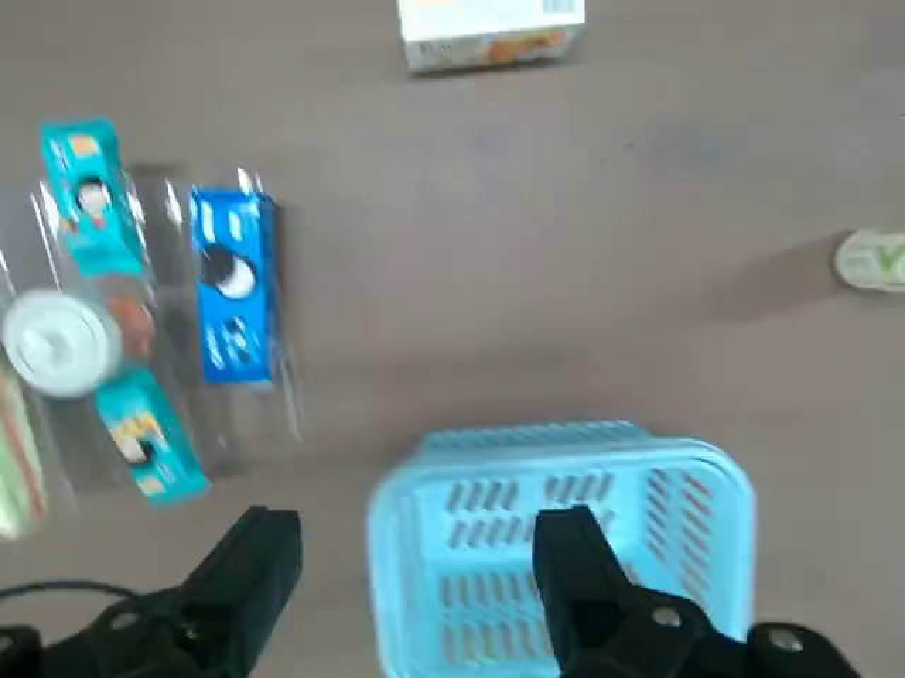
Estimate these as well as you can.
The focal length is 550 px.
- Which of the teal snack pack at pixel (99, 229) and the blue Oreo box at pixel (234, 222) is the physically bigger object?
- the blue Oreo box
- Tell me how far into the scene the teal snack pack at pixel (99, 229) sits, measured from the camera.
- 0.45 metres
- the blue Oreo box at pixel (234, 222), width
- 0.07 metres
